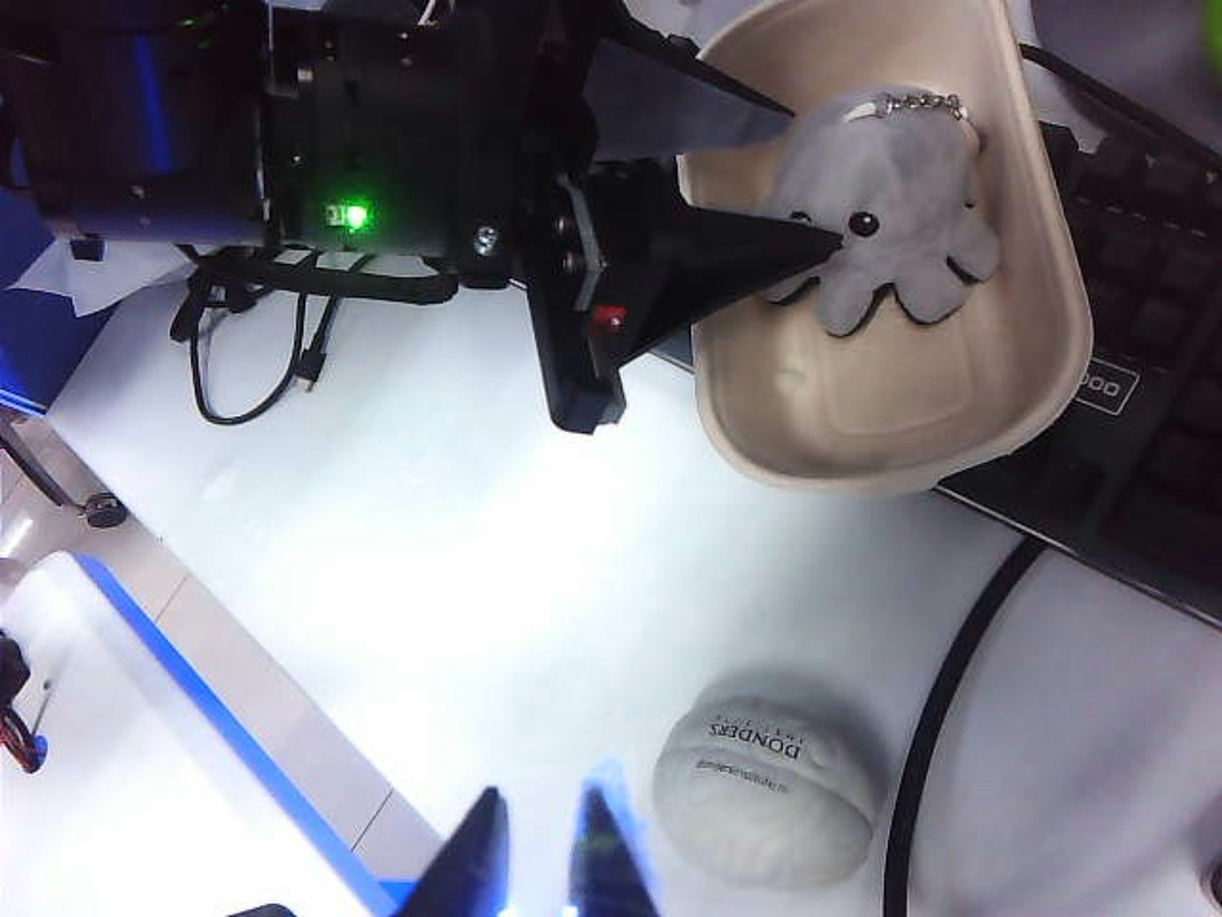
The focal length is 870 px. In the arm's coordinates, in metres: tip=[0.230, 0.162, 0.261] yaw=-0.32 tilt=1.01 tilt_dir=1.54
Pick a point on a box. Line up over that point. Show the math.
Box: at (1032, 383)
Spot straight below the gripper: (875, 817)
Offset right in the image: about 0.063 m
Offset up in the image: about 0.122 m
Image right, in the arm's axes = (cos(yaw), sin(yaw)) = (cos(-0.32), sin(-0.32)) = (0.949, -0.315)
Image up, in the arm's axes = (-sin(yaw), cos(yaw)) = (0.315, 0.949)
Move = offset right * image right + offset up * image up = 0.063 * (0.949, -0.315) + 0.122 * (0.315, 0.949) = (0.098, 0.096) m
Target = tip + move = (0.230, 0.162) + (0.098, 0.096) = (0.328, 0.258) m
Distance to move = sqrt(0.098^2 + 0.096^2) = 0.137 m
Already lined up (within 0.02 m)? 0.137 >= 0.02, so no
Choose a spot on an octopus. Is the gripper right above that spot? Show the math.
Octopus: at (888, 211)
Spot straight below the gripper: (875, 817)
Offset right in the image: about 0.031 m
Offset up in the image: about 0.175 m
Image right, in the arm's axes = (cos(yaw), sin(yaw)) = (cos(-0.32), sin(-0.32)) = (0.949, -0.315)
Image up, in the arm's axes = (-sin(yaw), cos(yaw)) = (0.315, 0.949)
Move = offset right * image right + offset up * image up = 0.031 * (0.949, -0.315) + 0.175 * (0.315, 0.949) = (0.085, 0.156) m
Target = tip + move = (0.230, 0.162) + (0.085, 0.156) = (0.315, 0.318) m
Distance to move = sqrt(0.085^2 + 0.156^2) = 0.178 m
Lined up (within 0.02 m)? 0.178 >= 0.02, so no
